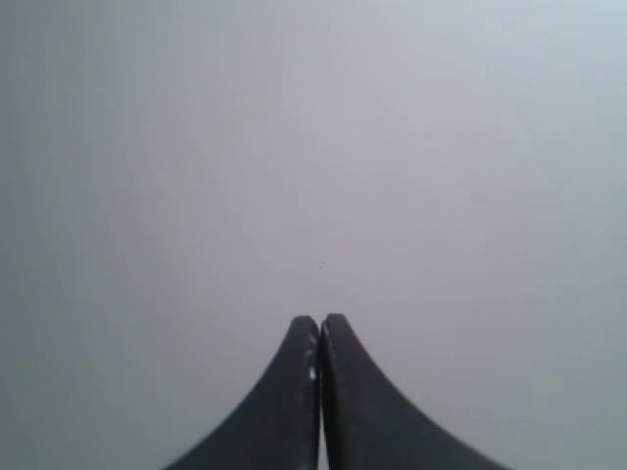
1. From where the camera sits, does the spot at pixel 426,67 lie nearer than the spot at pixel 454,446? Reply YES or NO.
NO
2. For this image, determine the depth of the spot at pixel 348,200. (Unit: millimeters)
307
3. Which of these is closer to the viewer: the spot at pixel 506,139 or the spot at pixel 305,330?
spot at pixel 305,330
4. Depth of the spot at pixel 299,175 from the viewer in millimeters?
310
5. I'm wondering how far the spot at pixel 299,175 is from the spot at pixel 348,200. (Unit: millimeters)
35
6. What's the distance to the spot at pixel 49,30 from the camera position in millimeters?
324
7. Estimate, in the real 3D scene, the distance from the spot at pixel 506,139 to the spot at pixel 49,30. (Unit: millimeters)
307
